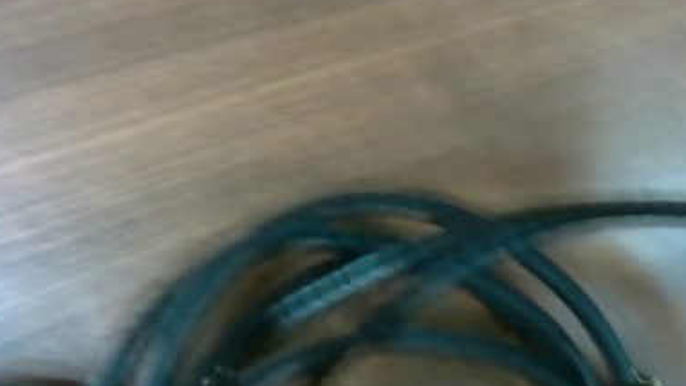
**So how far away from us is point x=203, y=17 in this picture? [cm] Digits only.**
15.5

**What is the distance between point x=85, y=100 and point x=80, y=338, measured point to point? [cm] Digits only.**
5.5

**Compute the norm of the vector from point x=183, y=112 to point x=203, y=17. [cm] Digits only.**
2.6

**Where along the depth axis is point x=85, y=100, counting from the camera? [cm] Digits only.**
14.9

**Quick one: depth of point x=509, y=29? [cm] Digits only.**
16.1

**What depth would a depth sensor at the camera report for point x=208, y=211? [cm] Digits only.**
14.6

